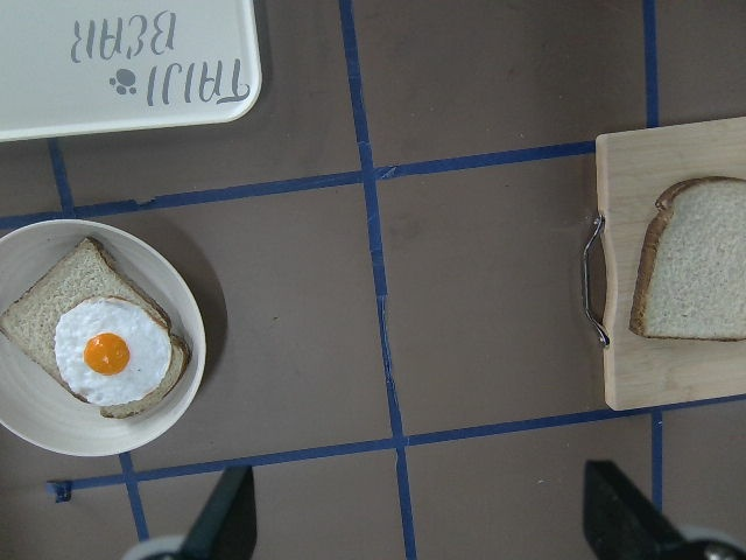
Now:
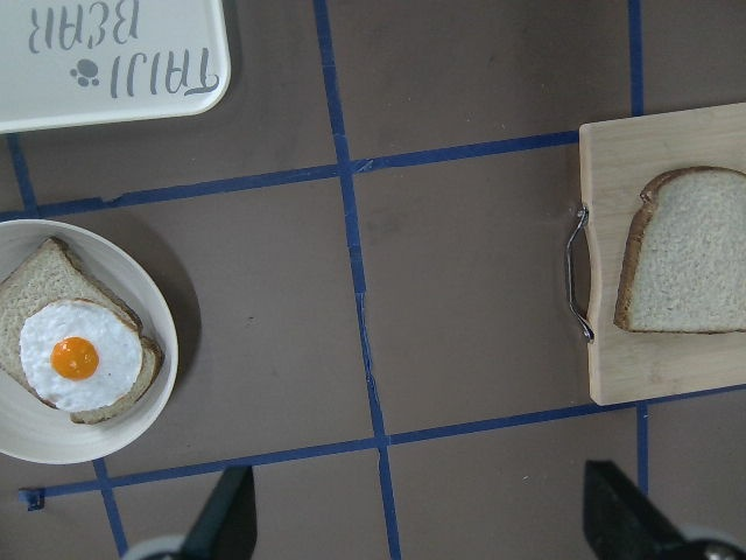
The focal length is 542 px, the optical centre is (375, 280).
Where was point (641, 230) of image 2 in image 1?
[656, 238]
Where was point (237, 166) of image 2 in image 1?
[265, 171]
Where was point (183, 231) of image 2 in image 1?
[212, 233]
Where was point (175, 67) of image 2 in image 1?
[208, 76]
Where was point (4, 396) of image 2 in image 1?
[36, 390]
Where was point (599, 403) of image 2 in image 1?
[614, 408]
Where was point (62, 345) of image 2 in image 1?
[95, 341]
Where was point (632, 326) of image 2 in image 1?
[647, 332]
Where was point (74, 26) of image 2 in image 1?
[113, 37]
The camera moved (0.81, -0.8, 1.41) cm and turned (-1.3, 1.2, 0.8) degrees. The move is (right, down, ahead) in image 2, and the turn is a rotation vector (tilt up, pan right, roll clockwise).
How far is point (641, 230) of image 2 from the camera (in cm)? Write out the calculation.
Same point in image 1: (656, 238)
Lens distortion: small
Corrected for the turn = (656, 238) rotated by (1.3, -1.2, -0.8) degrees = (642, 222)
Shift in y = 222 - 230 = -8 px, too small to triangulate
Depth by eye ≈ 42.5 cm
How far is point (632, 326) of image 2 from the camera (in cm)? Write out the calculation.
Same point in image 1: (647, 332)
Lens distortion: small
Corrected for the turn = (647, 332) rotated by (1.3, -1.2, -0.8) degrees = (633, 315)
Shift in y = 315 - 326 = -11 px
Pixels from centre = 315 - 280 = 35 px
Depth = (focal length * move down - pixels from centre * move ahead) / shift = (542 * (-0.8) - 35 * 1.41) / (-11) = (-433.6 - 49.35) / (-11) = -482.95 / (-11) = 43.9 cm
